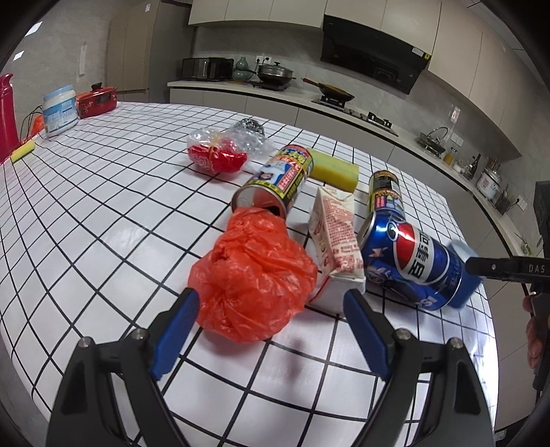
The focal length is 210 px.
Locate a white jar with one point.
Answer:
(59, 110)

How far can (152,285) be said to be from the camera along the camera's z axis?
0.470ft

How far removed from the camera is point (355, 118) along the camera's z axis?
4.177ft

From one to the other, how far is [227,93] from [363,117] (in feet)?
3.699

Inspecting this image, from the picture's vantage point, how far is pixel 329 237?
14.4cm

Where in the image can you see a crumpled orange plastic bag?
(252, 275)

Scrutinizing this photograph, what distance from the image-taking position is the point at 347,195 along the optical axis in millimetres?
188

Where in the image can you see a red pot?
(96, 101)

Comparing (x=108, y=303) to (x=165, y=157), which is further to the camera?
(x=165, y=157)

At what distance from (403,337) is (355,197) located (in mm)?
261

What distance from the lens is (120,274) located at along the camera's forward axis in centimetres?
14.1

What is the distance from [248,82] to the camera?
1528mm

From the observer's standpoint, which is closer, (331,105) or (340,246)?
(340,246)

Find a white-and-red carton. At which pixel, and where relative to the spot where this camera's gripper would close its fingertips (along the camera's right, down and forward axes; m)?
(335,240), offset (0.046, -0.031, 0.010)

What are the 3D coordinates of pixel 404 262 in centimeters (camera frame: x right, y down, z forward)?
(10.9, 2.2, 14.3)

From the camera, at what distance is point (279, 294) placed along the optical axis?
0.112 meters

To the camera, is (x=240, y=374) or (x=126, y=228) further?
(x=126, y=228)

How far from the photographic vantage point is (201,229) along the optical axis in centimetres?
19.4

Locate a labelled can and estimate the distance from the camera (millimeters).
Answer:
[275,182], 182 millimeters

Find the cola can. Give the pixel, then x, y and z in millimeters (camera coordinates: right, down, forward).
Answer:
(412, 261), at (116, 21, 141)

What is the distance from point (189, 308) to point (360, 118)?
1.721m

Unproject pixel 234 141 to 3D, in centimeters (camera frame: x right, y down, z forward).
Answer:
(-4.4, -12.1, 24.8)

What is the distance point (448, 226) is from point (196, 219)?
467 millimetres
